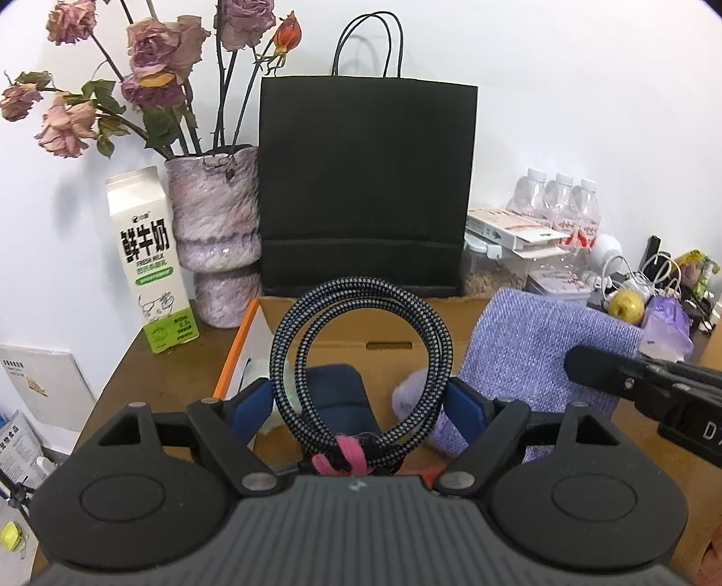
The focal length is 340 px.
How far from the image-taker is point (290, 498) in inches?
2.14

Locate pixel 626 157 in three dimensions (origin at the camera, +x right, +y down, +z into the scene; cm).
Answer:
(53.2, -28.5, 46.6)

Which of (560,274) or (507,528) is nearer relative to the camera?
(507,528)

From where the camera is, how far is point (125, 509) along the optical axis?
42 millimetres

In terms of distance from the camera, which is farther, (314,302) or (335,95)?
(335,95)

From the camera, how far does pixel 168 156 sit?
1.097 ft

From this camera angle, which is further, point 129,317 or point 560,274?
point 129,317

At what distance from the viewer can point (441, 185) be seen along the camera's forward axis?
0.375m

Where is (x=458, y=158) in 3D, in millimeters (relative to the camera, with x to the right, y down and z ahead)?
(116, -165, 356)

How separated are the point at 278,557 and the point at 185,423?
0.061m

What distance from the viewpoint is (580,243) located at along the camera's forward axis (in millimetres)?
499

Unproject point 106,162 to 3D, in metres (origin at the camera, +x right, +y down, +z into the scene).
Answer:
(-0.421, -0.231, 0.407)

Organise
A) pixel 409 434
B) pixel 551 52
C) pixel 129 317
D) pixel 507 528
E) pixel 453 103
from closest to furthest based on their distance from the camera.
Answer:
pixel 507 528
pixel 409 434
pixel 453 103
pixel 551 52
pixel 129 317

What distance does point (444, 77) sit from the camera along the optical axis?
40.6 cm

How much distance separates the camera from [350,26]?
0.358 metres

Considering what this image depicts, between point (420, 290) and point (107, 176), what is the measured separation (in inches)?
21.31

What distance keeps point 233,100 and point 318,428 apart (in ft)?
1.512

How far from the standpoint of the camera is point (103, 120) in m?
0.246

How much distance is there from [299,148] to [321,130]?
0.032m

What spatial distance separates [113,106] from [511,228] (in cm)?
53.8

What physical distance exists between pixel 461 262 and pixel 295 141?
267 millimetres

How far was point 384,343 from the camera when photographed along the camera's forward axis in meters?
0.431

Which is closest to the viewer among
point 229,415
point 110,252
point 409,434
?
point 229,415
